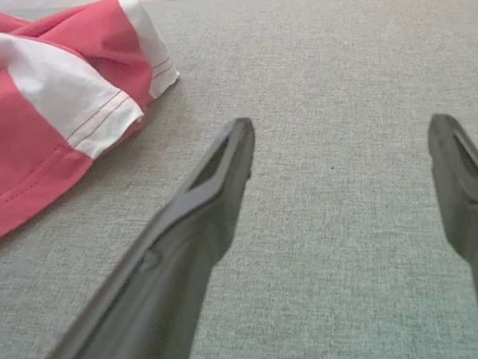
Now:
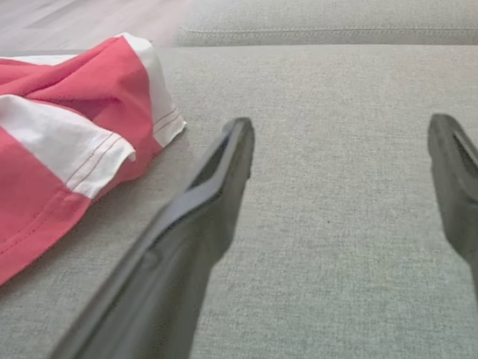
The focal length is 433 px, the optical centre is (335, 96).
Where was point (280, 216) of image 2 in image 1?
[280, 163]
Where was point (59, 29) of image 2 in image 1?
out of view
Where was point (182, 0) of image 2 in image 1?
out of view
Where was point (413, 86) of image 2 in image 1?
[418, 30]
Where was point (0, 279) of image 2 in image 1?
out of view
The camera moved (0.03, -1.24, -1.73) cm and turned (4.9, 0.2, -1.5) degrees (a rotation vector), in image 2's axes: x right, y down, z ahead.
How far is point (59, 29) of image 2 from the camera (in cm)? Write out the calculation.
Same point in image 1: out of view, so can't triangulate
Depth ≈ 163.7 cm
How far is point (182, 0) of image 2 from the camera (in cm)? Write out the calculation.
Same point in image 1: out of view, so can't triangulate
Depth ≈ 192.2 cm
